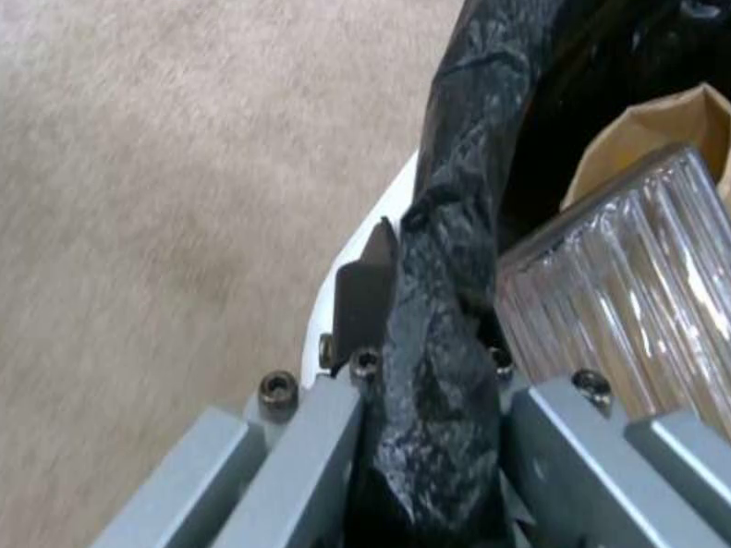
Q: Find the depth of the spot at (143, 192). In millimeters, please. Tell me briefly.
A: The distance between the lens and the spot at (143, 192) is 503 millimeters.
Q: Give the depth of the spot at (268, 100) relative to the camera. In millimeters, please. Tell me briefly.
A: Seen from the camera, the spot at (268, 100) lies at a depth of 601 millimeters.
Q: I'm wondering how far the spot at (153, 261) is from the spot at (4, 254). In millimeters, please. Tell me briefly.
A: distance from the spot at (4, 254) to the spot at (153, 261) is roughly 141 millimeters
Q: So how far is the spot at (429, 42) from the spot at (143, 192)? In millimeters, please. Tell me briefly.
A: Between the spot at (429, 42) and the spot at (143, 192), the distance is 475 millimeters.
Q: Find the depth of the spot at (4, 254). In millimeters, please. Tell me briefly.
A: From where the picture was taken, the spot at (4, 254) is about 442 millimeters away.
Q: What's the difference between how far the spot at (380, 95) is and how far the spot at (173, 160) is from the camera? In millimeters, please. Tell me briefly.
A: The extra depth of the spot at (380, 95) over the spot at (173, 160) is 126 millimeters.
